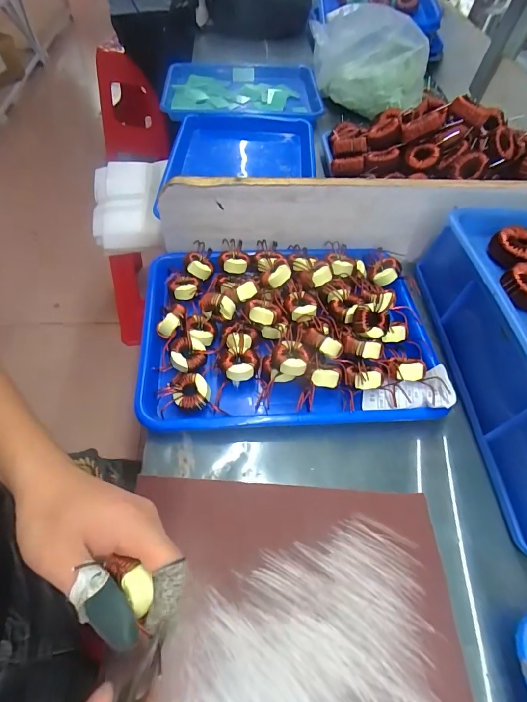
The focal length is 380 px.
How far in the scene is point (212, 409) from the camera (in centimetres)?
41.1

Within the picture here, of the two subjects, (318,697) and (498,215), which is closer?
(318,697)

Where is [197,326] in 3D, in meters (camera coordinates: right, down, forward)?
(-0.081, -0.032, 0.455)

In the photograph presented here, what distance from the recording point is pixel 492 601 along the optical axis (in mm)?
353

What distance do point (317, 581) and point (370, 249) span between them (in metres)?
0.394

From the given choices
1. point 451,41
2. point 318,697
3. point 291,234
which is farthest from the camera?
point 451,41

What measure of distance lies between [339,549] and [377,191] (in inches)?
15.30

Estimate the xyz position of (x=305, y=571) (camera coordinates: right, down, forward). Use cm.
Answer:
(3.4, 18.7, 34.7)

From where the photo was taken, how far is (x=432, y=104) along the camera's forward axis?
54.2 cm

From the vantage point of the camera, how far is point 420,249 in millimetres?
537

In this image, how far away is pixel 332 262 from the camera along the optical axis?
485 mm

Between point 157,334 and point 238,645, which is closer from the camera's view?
point 238,645

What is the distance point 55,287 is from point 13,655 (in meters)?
1.291

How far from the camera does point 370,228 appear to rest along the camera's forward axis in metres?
0.502

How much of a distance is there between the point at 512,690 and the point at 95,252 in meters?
1.572

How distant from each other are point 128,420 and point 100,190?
736 millimetres

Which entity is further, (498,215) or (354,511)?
(498,215)

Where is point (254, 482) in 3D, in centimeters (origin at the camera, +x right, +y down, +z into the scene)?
(-1.1, 12.7, 38.6)

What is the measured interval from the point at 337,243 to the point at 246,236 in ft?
0.403

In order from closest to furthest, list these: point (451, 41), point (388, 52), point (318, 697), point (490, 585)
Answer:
point (318, 697) < point (490, 585) < point (388, 52) < point (451, 41)

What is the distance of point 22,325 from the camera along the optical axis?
132.5 cm

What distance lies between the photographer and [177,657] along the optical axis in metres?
0.312

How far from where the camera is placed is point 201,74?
801mm
